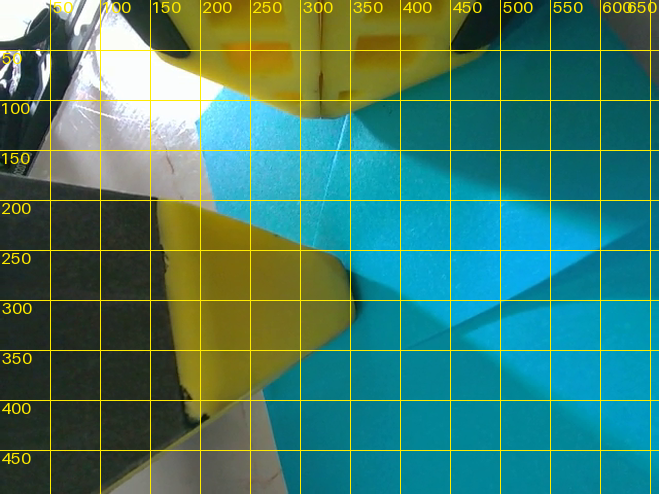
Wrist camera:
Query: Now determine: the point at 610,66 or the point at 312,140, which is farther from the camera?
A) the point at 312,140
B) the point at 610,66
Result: A
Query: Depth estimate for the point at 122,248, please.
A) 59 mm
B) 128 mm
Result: A
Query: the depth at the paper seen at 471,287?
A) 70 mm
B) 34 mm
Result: A
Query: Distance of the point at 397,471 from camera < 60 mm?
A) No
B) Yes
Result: A
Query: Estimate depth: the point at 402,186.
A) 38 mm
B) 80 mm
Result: B
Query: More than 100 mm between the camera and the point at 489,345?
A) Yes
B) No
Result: B
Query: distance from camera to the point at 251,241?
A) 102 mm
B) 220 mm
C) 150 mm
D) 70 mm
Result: D
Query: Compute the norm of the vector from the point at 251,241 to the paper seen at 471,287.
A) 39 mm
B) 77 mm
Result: A
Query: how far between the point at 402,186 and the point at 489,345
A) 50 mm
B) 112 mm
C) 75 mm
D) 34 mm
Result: D
